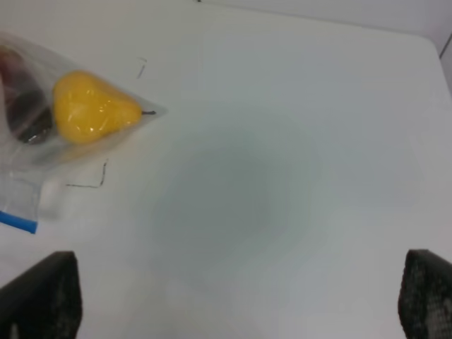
If I wanted my jaws lined up with the bag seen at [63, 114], how far would I slide sideways?
Left: 17.0 cm.
If I wanted my jaws lined up with the blue strip, how far would I slide sideways?
Left: 18.8 cm.
How deep is the bag relative to the fingertips, in the gripper's pointing direction?
Around 33.4 cm.
In the direction the gripper is pointing, how far off is the blue strip?
Around 25.4 cm.
